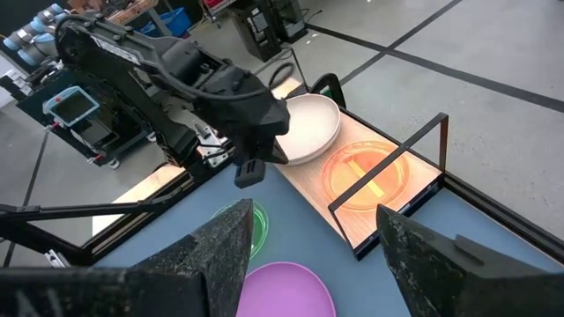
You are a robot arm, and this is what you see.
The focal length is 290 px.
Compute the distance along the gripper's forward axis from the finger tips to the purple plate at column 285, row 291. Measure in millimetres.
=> 273
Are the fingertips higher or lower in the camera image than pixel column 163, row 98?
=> lower
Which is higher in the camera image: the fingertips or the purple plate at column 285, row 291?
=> the fingertips
